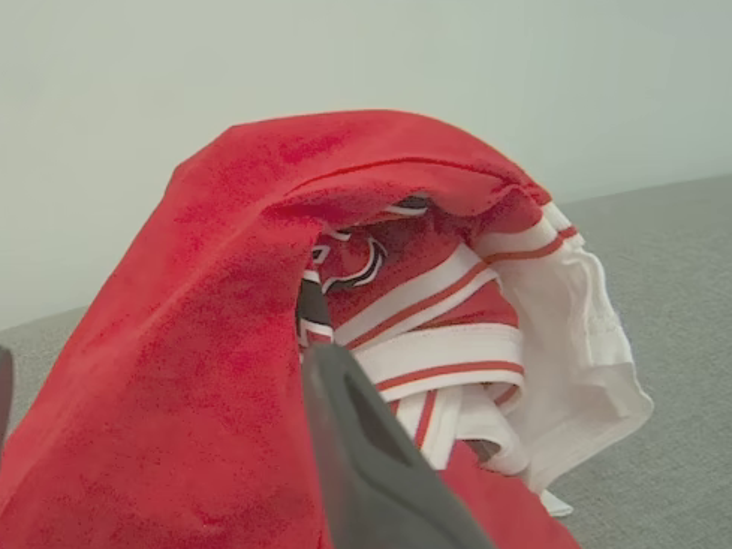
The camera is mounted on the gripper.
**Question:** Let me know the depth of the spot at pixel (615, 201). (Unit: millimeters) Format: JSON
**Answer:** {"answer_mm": 661}

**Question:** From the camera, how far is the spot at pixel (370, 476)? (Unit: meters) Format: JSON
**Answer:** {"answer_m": 0.088}

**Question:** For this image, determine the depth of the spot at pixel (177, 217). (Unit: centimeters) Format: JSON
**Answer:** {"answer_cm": 22.1}

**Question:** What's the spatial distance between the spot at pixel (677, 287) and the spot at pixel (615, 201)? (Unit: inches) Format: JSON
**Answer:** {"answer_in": 6.7}

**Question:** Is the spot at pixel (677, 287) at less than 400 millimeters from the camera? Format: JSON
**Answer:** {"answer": false}

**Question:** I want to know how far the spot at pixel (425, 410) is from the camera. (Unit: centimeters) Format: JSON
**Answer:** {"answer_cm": 25.4}

